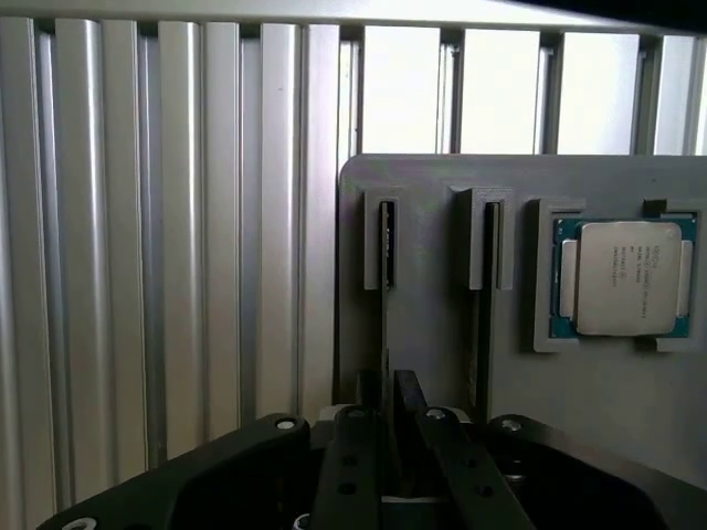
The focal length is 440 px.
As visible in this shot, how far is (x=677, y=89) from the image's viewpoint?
0.571ft

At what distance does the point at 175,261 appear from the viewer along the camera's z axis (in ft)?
0.59

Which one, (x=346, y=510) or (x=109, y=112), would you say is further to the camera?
(x=109, y=112)

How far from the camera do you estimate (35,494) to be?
0.613ft

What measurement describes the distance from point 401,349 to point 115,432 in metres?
0.13

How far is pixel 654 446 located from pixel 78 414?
244 mm

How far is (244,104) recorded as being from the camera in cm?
17.5

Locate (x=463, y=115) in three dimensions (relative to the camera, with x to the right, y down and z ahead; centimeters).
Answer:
(4.5, -6.2, 17.4)

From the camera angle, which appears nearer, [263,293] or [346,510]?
[346,510]

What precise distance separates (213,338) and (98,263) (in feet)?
0.19

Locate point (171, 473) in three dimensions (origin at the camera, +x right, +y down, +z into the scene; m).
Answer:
(-0.035, 0.040, 0.084)

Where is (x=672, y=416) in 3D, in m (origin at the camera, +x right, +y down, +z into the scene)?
(0.133, 0.061, 0.179)

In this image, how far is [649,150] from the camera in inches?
6.93

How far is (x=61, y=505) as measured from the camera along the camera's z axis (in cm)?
18.8

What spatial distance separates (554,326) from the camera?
0.536 ft

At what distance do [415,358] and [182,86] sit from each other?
144 millimetres

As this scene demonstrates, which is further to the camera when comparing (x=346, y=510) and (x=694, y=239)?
(x=694, y=239)

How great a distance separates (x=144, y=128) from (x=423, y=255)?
4.89 inches

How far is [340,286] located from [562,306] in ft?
0.28

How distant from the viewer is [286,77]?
0.17 meters

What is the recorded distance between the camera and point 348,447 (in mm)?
94
